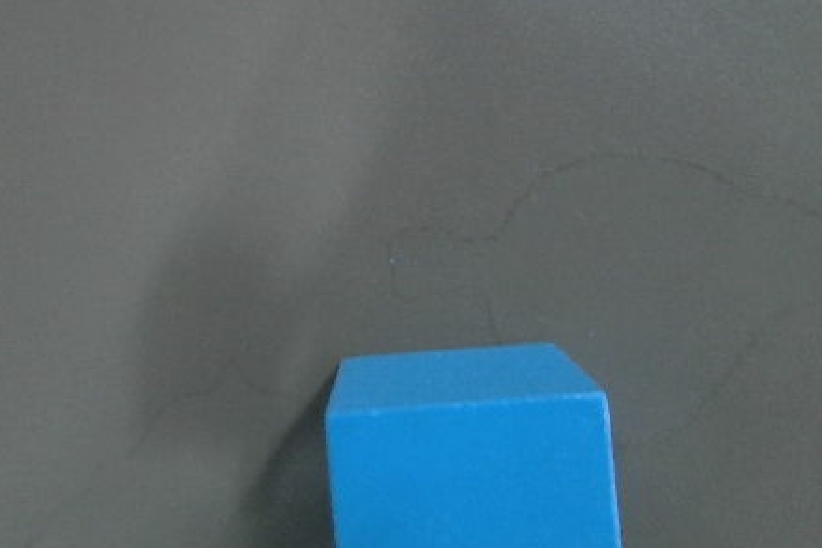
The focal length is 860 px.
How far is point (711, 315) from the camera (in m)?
0.202
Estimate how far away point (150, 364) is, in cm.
20.6
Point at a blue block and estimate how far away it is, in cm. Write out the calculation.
Position in the image: (472, 470)
Opposite edges: (334, 508), (613, 487)
Size in the image = √((613 - 334)² + (508 - 487)²) = 280 px
True size ≈ 4.5 cm
Depth = focal length × true size / size in the image = 860 × 4.5 / 280 = 13.8 cm
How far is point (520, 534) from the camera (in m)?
0.137
